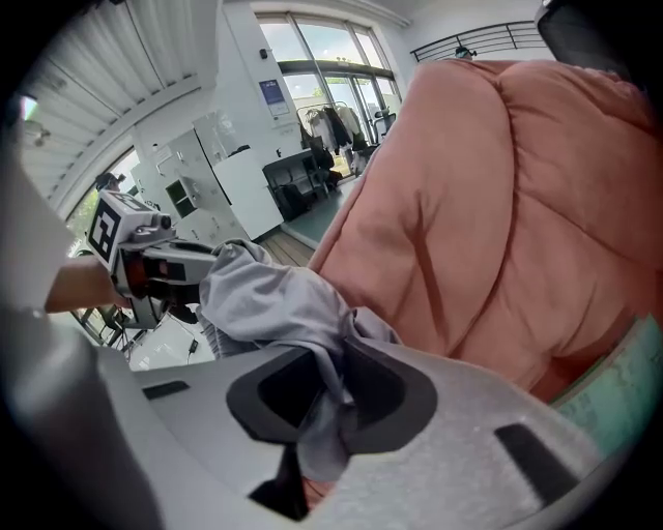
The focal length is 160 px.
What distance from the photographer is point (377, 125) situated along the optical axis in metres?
2.245

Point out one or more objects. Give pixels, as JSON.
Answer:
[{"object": "seat", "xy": [498, 206]}]

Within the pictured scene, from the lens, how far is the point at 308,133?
214.0 centimetres

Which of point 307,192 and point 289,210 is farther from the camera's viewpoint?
point 307,192

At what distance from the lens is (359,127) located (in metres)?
2.224

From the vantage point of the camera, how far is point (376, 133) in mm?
2328

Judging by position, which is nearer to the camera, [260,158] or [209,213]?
[209,213]

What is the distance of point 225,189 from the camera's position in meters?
1.488

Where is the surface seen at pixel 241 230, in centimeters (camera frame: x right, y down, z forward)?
(-115.4, -34.8, 176.4)

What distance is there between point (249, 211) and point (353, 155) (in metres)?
2.223

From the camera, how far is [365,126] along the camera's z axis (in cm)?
287.3

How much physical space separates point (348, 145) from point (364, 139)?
0.314 meters

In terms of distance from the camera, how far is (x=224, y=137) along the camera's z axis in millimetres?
1322

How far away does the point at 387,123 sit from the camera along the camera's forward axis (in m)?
2.054

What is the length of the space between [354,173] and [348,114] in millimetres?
1148

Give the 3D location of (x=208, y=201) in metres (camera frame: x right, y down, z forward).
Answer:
(-1.459, -0.662, 1.460)

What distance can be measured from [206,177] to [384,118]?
2.856m

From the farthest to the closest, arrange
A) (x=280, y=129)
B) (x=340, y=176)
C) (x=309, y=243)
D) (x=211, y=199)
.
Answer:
(x=340, y=176)
(x=280, y=129)
(x=211, y=199)
(x=309, y=243)
